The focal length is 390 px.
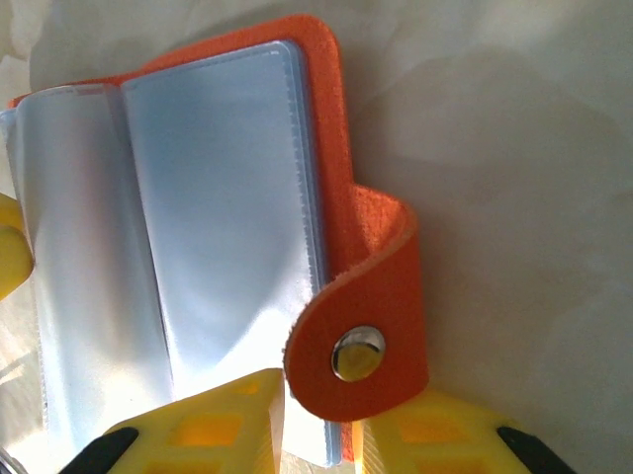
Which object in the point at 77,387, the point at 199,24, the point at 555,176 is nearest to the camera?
the point at 555,176

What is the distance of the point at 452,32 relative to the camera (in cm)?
6.6

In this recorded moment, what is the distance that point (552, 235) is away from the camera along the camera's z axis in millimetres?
65

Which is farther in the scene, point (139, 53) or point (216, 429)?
point (139, 53)

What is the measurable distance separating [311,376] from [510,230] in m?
0.043

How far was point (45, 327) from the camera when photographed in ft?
0.400

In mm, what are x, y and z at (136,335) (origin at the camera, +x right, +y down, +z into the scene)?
(-54, 29, 117)

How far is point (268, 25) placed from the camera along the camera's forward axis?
7.4cm

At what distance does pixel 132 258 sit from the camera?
11.3cm

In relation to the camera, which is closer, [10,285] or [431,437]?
[431,437]

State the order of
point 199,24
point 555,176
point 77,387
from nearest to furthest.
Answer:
point 555,176 < point 199,24 < point 77,387

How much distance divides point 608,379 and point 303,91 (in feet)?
0.239

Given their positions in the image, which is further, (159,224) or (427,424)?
(159,224)

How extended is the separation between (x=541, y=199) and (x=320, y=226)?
3.9 cm

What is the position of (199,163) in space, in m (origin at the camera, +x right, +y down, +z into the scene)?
(-0.027, -0.018, 0.088)

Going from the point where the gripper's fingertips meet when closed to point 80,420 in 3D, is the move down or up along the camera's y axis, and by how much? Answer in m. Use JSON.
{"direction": "down", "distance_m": 0.024}

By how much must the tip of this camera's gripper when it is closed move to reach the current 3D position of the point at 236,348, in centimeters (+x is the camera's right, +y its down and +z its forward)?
(-2.1, -0.8, 0.5)

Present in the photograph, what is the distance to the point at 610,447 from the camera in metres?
0.068

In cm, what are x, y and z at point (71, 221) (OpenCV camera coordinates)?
(-6.8, -0.5, 10.8)

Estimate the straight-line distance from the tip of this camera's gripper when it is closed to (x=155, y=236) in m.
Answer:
0.059

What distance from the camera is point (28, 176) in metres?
0.108

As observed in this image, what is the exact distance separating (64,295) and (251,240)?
0.226 feet

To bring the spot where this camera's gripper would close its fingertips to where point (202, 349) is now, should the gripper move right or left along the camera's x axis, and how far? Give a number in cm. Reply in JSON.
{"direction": "left", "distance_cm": 3.2}

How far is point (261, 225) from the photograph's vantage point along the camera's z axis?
8.3 cm

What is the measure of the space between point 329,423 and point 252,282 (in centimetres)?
3.6

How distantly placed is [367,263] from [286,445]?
6.2 centimetres

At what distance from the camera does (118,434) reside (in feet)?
0.205
